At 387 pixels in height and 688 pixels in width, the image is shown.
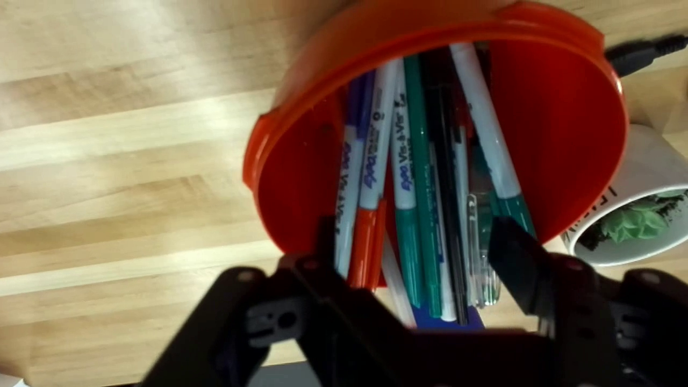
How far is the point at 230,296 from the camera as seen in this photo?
102 mm

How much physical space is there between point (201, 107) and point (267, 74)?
0.04 metres

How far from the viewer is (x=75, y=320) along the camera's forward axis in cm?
37.2

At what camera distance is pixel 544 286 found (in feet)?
0.41

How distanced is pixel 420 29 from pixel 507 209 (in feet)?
0.31

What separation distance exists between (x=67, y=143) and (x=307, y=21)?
0.15 meters

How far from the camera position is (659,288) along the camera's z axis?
108mm

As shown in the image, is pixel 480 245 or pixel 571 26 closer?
pixel 571 26

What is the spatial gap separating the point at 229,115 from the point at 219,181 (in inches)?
2.08

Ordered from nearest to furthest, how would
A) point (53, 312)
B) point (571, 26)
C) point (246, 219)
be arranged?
point (571, 26)
point (246, 219)
point (53, 312)

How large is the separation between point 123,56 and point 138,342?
1.147 feet

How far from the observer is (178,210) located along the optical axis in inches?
10.43

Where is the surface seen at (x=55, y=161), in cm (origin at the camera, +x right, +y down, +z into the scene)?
(-16.4, -1.8, 22.4)

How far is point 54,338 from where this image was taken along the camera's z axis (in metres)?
0.40

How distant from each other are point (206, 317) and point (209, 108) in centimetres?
13.9

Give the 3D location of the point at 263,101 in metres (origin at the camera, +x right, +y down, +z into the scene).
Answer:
(-0.042, -0.048, 0.205)

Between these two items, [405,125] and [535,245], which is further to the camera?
[405,125]

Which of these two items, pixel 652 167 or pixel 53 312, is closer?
pixel 652 167

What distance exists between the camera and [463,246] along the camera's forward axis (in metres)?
0.18

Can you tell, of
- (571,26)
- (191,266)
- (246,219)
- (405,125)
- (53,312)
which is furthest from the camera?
(53,312)

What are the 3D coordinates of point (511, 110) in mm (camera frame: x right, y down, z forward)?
(81, -40, 190)

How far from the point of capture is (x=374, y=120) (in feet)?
0.52

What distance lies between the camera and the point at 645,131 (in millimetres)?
233
